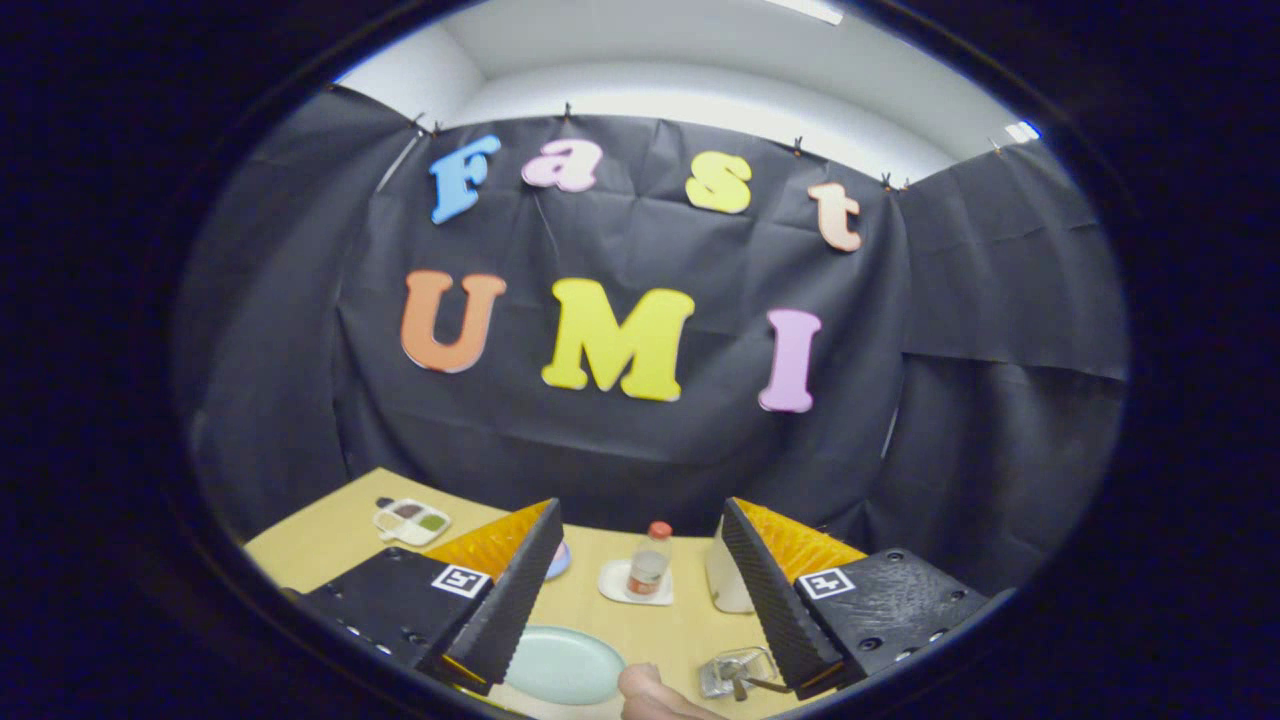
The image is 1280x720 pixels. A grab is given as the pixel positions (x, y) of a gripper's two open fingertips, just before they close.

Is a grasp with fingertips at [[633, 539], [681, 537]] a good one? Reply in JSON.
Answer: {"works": true}

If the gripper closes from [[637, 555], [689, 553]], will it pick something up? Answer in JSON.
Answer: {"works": false, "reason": "misses"}

